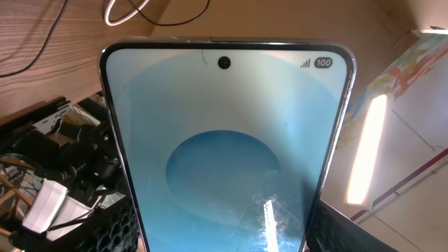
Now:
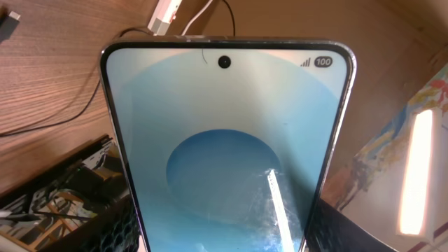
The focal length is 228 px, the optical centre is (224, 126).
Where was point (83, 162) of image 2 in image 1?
[34, 125]
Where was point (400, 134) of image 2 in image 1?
[357, 115]
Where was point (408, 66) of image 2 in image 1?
[374, 49]
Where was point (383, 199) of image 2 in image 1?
[337, 174]
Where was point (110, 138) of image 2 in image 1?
[68, 101]
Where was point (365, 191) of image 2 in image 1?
hidden
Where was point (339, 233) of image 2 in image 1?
on the gripper
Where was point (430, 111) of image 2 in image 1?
[385, 96]
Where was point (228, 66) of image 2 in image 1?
moved
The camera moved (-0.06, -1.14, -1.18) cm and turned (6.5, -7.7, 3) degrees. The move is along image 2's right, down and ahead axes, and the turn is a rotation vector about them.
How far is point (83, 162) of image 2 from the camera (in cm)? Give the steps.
Same point in image 1: (34, 125)
Lens distortion: small
Without the rotation = (34, 125) rotated by (-6.5, 7.7, -3) degrees = (81, 158)
Disparity in y = 158 - 162 = -4 px, too small to triangulate
Estimated depth ≈ 52.4 cm
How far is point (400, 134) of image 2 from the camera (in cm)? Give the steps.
Same point in image 1: (357, 115)
Lens distortion: small
Without the rotation = (357, 115) rotated by (-6.5, 7.7, -3) degrees = (402, 133)
Disparity in x = 402 - 400 = 2 px, too small to triangulate
Estimated depth ≈ 234.5 cm
